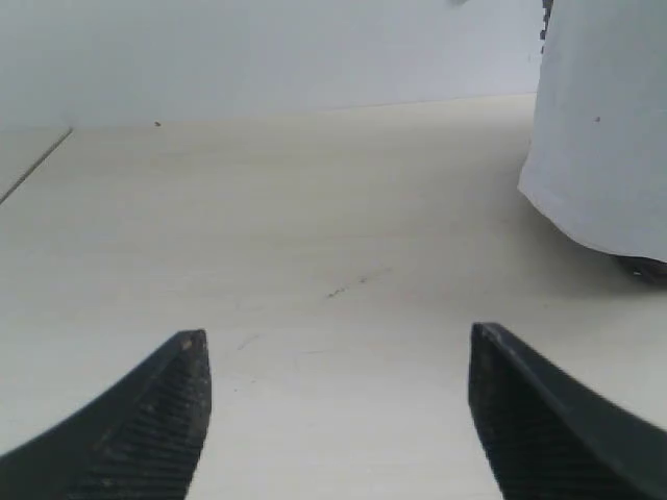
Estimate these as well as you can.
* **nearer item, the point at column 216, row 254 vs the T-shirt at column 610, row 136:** T-shirt at column 610, row 136
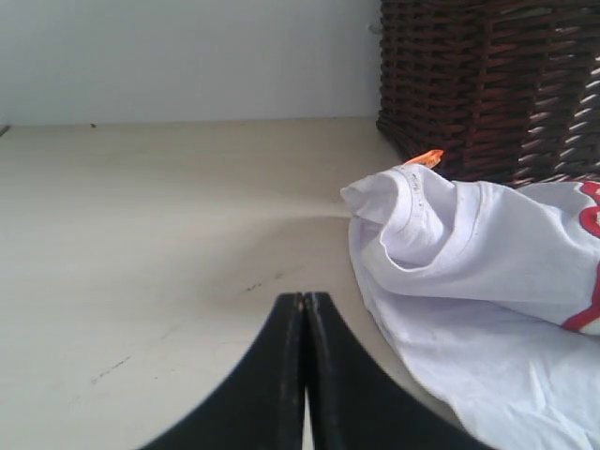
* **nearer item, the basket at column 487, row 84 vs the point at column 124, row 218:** basket at column 487, row 84
